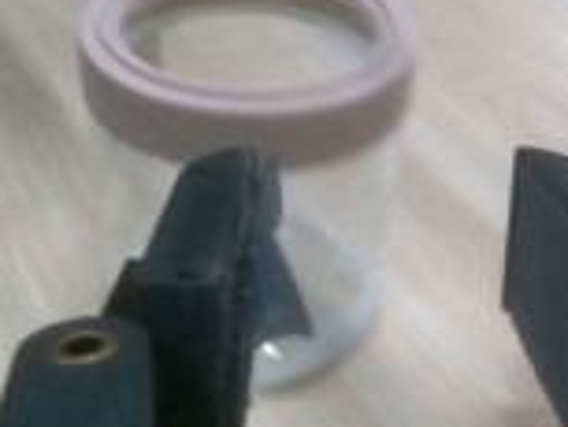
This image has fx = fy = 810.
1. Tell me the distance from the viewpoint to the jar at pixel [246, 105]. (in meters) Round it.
0.16 m
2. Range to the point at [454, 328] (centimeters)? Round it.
25 cm
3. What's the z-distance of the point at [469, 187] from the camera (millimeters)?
299 mm
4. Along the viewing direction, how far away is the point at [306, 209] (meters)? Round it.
0.18 m
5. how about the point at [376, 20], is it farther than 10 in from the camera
Nope
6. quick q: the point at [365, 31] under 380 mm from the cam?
Yep
